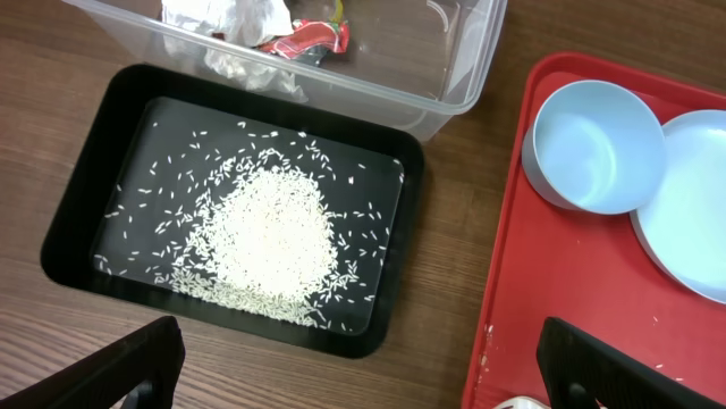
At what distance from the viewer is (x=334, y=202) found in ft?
1.103

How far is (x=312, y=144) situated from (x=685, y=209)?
1.207 feet

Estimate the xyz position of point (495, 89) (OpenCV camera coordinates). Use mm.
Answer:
(133, -118, 372)

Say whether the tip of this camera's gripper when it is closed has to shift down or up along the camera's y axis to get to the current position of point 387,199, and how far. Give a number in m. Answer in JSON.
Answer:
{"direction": "up", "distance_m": 0.040}

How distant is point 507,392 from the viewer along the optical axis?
31.8cm

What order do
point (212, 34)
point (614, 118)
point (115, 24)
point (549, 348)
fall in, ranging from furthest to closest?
point (614, 118)
point (212, 34)
point (115, 24)
point (549, 348)

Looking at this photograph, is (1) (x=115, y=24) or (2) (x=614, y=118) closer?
(1) (x=115, y=24)

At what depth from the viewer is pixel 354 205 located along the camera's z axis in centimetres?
33.7

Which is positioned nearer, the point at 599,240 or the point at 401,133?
the point at 401,133

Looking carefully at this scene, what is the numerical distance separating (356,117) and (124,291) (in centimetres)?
24.8

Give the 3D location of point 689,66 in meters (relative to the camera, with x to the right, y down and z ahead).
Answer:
(0.349, -0.149, 0.391)

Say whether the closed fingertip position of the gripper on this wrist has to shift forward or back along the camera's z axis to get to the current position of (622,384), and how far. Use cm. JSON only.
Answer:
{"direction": "back", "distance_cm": 2.9}

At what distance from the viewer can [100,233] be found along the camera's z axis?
32.1 cm

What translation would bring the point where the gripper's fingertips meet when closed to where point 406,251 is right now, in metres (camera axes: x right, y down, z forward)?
(0.037, 0.005, 0.217)

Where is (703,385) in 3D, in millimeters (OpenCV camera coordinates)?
(306, 162, 329)

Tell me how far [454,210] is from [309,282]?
0.149 meters

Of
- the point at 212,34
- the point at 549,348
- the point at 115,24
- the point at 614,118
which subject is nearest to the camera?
the point at 549,348

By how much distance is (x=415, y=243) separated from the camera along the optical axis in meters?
0.338

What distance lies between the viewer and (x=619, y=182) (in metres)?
0.345

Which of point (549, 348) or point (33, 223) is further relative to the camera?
point (33, 223)

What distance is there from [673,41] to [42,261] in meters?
0.640

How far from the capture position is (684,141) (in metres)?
0.368

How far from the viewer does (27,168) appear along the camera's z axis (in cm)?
32.7

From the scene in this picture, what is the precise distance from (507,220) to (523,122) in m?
0.099

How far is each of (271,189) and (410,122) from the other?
13.7 cm

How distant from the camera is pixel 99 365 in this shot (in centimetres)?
6.8

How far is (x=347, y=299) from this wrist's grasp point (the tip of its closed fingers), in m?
0.232
